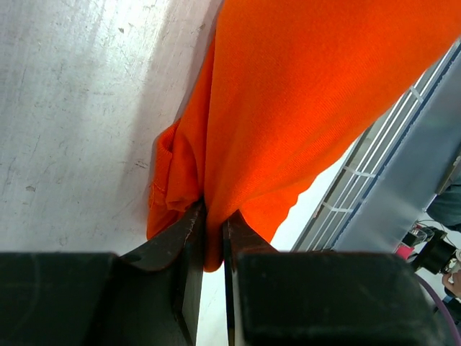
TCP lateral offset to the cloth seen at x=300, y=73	Right: 3.4 cm.
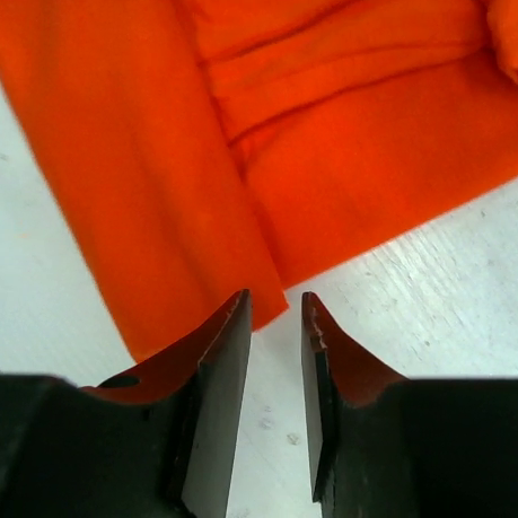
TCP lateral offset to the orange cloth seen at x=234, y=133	Left: 2.2 cm.
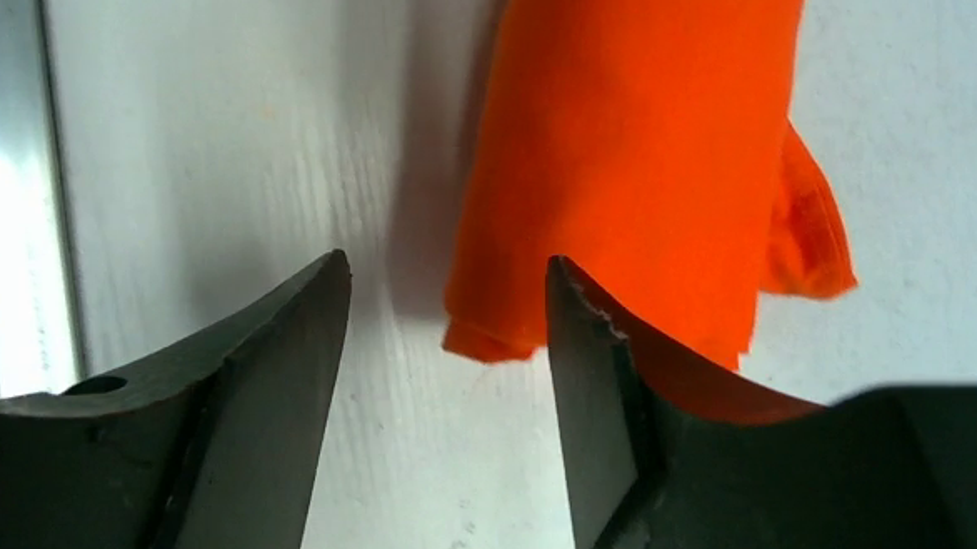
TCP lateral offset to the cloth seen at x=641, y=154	Right: 5.2 cm.
